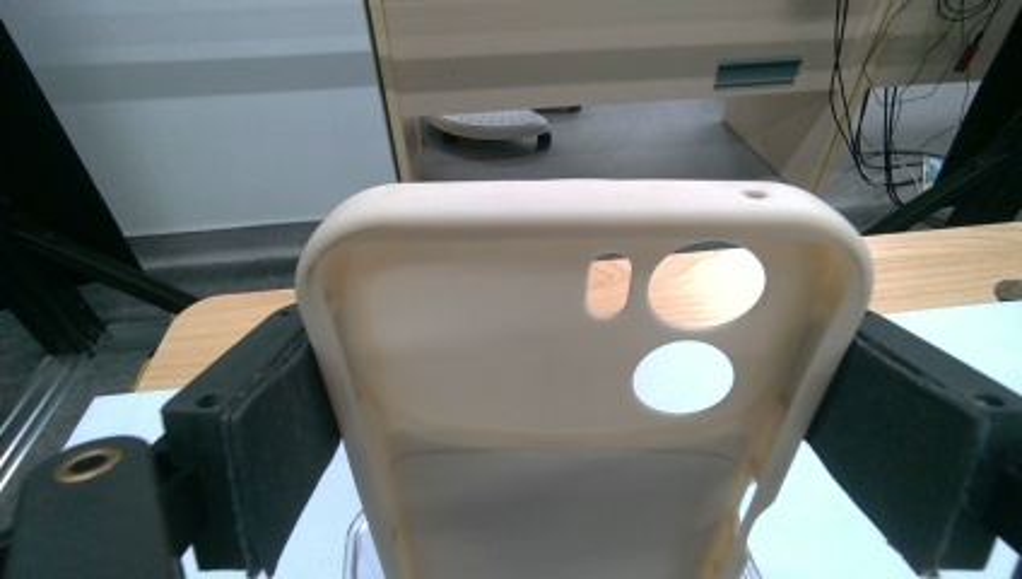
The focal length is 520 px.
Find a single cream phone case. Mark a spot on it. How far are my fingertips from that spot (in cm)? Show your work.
Where the fingertips would meet: pixel (557, 323), depth: about 11.4 cm
Single cream phone case: pixel (579, 372), depth: about 8.3 cm
Ahead = object depth - fingertip depth = 8.3 - 11.4 = -3.1 cm
Right of the fingertips: about 0.1 cm
Down from the fingertips: about 0.6 cm
Total distance = sqrt(ahead^2 + right^2 + down^2) = sqrt((-3.1)^2 + 0.1^2 + 0.6^2) = 3.2 cm
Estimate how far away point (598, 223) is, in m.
0.065
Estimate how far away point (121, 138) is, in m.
1.185
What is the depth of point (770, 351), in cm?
8.2
